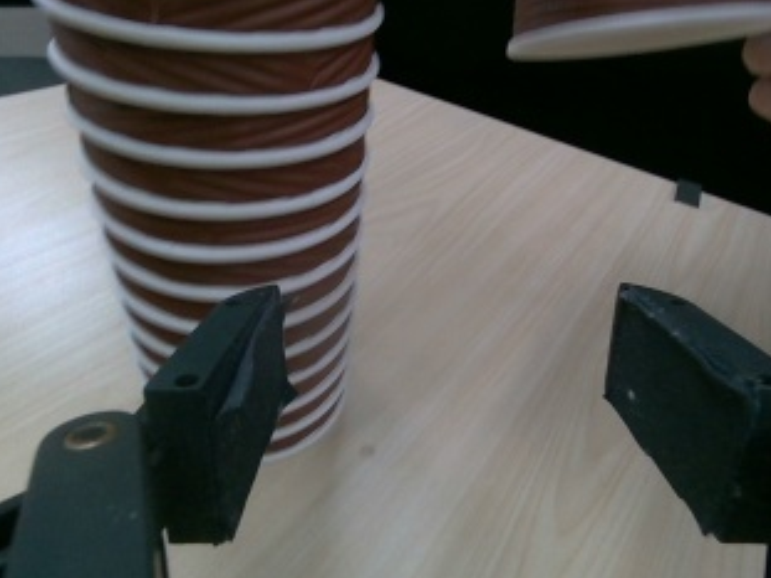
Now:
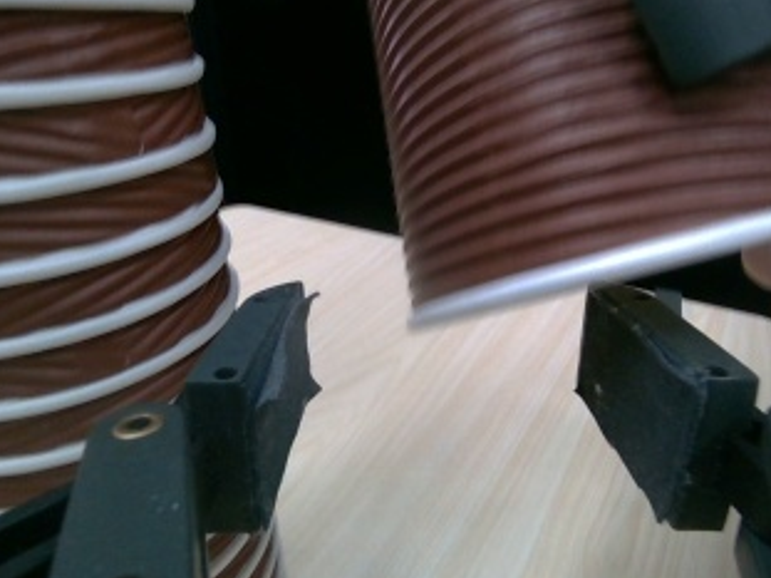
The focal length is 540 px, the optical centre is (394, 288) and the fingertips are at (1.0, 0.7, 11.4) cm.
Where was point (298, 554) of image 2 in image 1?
[357, 335]
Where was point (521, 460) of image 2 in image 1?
[544, 299]
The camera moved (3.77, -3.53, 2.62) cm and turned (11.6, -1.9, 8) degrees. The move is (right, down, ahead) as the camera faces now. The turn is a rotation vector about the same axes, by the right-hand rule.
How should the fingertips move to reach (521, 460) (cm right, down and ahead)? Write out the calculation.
Match in image 1: (544, 299)
Lens distortion: small
Without the rotation = (544, 299) rotated by (-11.6, 1.9, -8) degrees = (575, 387)
Parallax in y = 387 − 460 = -73 px
Pixels from centre = 387 − 288 = 99 px
Depth = (focal length × move down − pixels from centre × move ahead) / parallax = (540 × (-3.53) − 99 × 2.62) / (-73) = (-1906.2 − 259.38) / (-73) = -2165.58 / (-73) = 29.7 cm
Right of the camera = (x − centre x) × depth / focal length = (521 − 394) × 29.7 / 540 = 7.0 cm
Down from the camera = (y − centre y) × depth / focal length = (460 − 288) × 29.7 / 540 = 9.5 cm
Offset = (right, down, depth) − fingertips = (7.0, 9.5, 29.7) − (1.0, 0.7, 11.4) = (6.0, 8.8, 18.3) cm
Would the fingertips close on that exact spot? no
